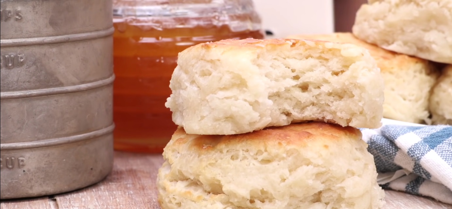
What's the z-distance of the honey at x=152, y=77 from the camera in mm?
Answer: 377 mm
